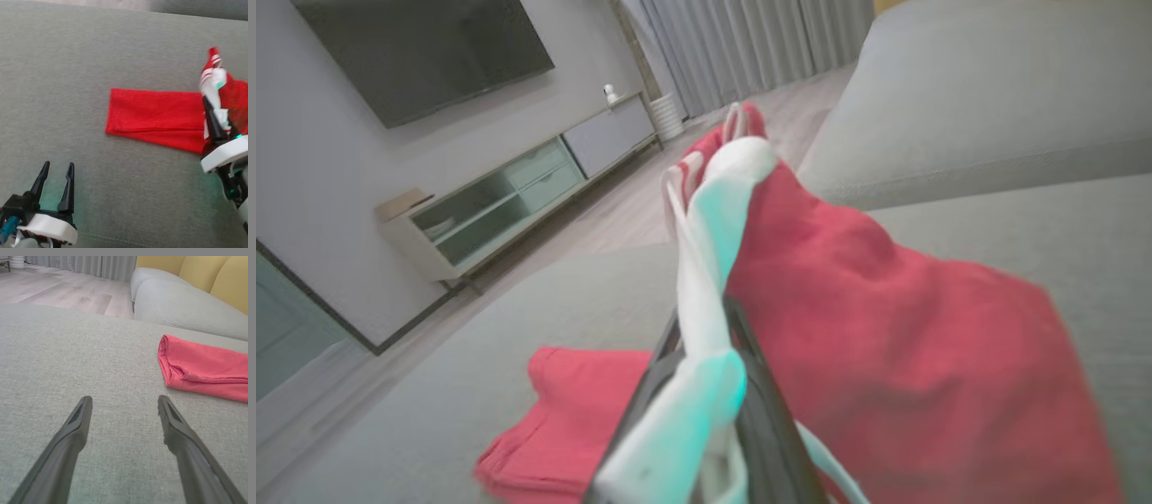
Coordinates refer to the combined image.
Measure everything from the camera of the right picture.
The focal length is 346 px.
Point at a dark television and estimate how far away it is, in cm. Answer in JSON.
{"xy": [423, 49], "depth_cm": 175.8}
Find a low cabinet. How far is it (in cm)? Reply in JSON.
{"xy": [521, 189], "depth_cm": 194.2}
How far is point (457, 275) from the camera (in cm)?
171.4
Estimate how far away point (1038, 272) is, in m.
0.167
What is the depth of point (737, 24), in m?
3.083
